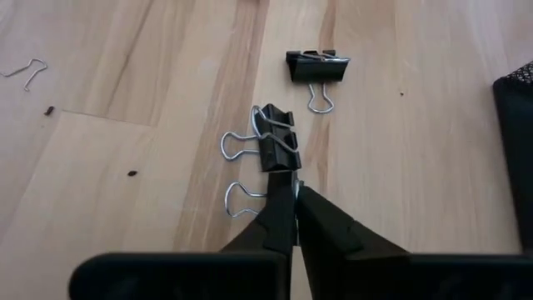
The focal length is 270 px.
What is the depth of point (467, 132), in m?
0.178
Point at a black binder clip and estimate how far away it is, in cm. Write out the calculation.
Position in the image: (315, 67)
Edges: (317, 52), (319, 113)
Size in pixels = sqrt((319 - 317)^2 + (113 - 52)^2) = 61 px
True size: about 3.7 cm
Distance = focal length * true size / size in pixels = 270 * 3.7 / 61 = 16.4 cm
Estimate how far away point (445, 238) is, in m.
0.151
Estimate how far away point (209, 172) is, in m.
0.140
